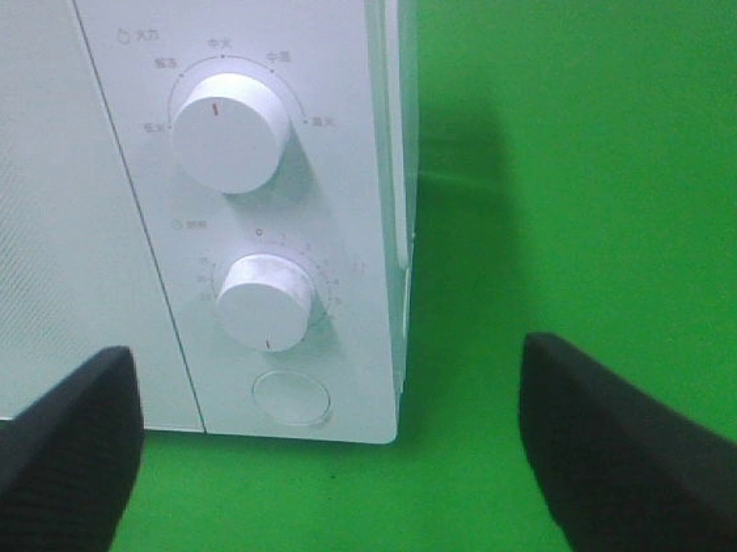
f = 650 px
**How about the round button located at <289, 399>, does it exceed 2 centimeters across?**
yes

